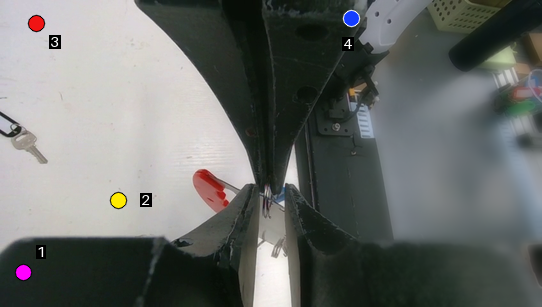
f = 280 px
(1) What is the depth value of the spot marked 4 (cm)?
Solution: Approximately 6.2 centimetres
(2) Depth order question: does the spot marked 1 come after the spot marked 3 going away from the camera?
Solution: No
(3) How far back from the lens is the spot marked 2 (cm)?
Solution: Approximately 36.9 centimetres
